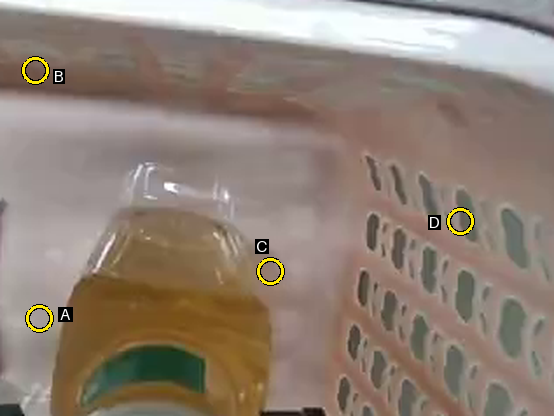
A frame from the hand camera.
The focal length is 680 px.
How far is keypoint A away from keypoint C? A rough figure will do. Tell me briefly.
About 10 cm.
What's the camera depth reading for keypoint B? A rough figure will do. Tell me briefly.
Around 24 cm.
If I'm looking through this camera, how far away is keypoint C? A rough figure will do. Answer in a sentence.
I'd estimate 28 cm.
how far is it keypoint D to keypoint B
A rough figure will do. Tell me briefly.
About 16 cm, straight-line.
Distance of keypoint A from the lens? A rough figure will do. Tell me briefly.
Maybe 27 cm.
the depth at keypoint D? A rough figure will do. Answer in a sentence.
The depth is 19 cm.
